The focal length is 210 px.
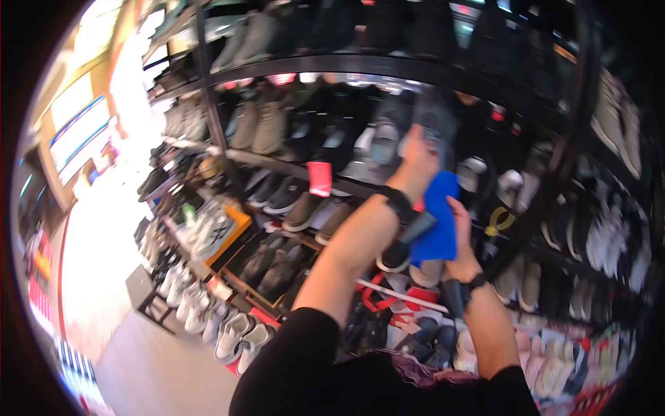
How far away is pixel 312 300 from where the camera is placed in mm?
255

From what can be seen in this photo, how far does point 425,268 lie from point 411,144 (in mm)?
389

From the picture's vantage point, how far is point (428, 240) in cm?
35.9

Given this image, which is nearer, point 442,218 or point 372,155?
point 442,218

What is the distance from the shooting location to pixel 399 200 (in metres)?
0.332

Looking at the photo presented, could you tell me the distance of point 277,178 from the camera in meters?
0.843

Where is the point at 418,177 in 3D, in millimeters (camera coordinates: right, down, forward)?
(137, -63, 359)

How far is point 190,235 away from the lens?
0.832m

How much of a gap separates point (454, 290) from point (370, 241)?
0.170m

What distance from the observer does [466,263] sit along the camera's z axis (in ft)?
1.070

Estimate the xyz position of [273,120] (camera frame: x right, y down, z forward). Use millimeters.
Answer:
(-218, -298, 612)

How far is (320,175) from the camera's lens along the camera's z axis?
540 mm

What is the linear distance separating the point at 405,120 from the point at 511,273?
60.5 cm

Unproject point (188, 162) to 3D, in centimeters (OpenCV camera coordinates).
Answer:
(-92.0, -30.3, 101.1)

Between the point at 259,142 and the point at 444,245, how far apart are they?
2.016 ft

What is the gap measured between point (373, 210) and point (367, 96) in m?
0.465

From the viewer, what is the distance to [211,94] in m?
0.584

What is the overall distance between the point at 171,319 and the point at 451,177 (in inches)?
72.65

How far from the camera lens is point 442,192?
0.371 metres
